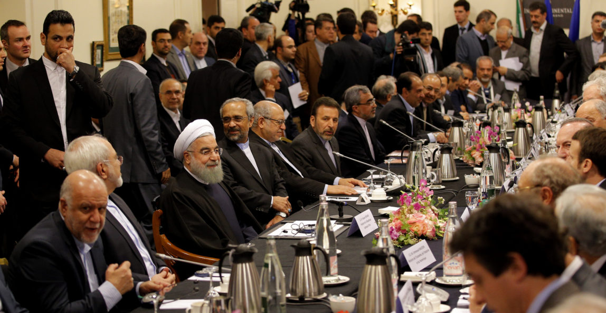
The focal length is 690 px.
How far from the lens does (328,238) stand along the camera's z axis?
2.71 meters

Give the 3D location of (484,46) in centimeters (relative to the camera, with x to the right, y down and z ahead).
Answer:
(281, -171, 1059)

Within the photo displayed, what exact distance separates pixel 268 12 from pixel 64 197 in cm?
659

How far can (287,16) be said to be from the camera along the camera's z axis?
10.4m

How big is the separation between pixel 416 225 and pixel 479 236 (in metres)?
1.68

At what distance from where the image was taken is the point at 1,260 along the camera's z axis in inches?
123

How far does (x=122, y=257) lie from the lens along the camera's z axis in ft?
9.63

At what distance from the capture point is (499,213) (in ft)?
4.60

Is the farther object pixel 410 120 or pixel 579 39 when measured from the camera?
pixel 579 39

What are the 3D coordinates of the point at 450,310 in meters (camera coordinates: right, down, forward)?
(0.48, 0.50, 2.25)

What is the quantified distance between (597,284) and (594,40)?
31.9ft

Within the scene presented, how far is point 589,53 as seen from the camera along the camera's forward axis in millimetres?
10258

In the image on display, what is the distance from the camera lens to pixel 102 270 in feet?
8.90

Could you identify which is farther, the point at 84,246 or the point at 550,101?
the point at 550,101

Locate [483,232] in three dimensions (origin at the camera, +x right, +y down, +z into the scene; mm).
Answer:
(368, 154, 1397)

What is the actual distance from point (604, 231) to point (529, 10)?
9781 mm

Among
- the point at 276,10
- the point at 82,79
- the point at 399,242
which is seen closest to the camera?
the point at 399,242

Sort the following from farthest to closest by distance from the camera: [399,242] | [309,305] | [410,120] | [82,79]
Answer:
[410,120] > [82,79] > [399,242] > [309,305]

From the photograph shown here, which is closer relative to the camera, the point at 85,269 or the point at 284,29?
the point at 85,269

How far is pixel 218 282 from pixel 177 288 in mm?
159

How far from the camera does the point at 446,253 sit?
267 cm

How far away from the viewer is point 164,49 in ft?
22.0

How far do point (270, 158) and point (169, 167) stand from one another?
4.91 ft
